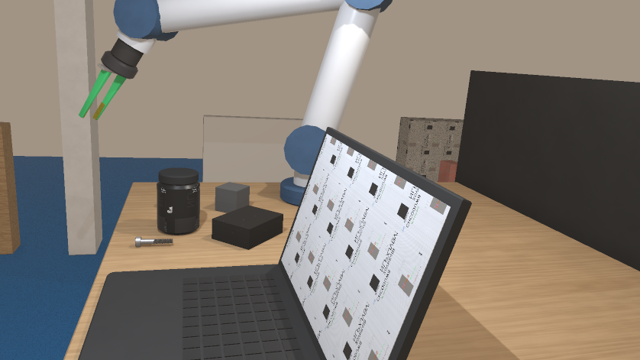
Operator: Which is closer: the cube seen at (231, 196), the bolt seen at (151, 241)? Reply in plain English.
Robot: The bolt, I think.
Operator: Which is farther out, the surface at (75, 195) or the surface at (185, 239)? Reply in plain English.
Robot: Farther: the surface at (75, 195)
Operator: What distance is the box seen at (247, 226) from the camera at? Reply in plain English.
Robot: About 72.3 centimeters from the camera.
